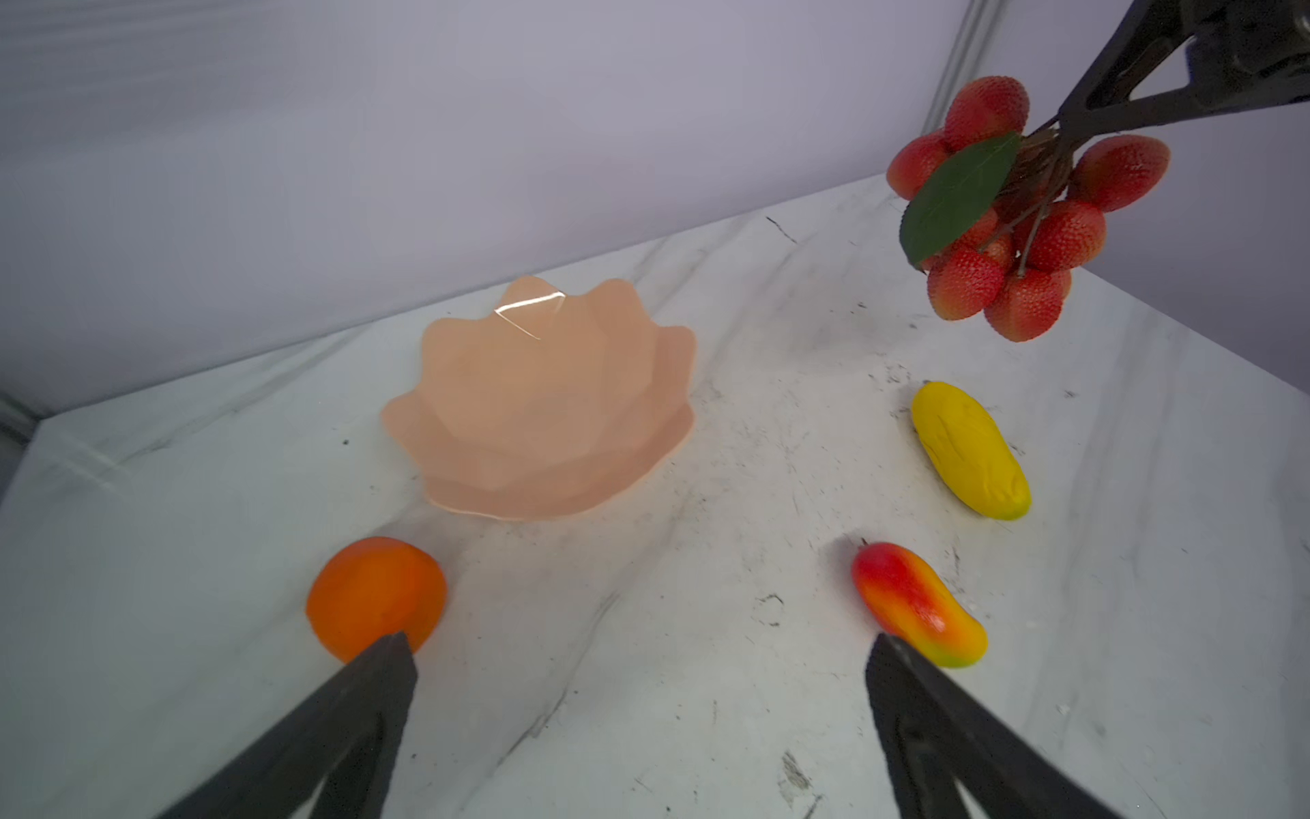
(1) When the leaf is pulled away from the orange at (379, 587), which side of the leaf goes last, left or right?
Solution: left
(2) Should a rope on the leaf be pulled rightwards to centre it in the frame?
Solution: no
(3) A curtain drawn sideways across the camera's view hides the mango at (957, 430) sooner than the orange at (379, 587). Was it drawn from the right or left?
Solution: right
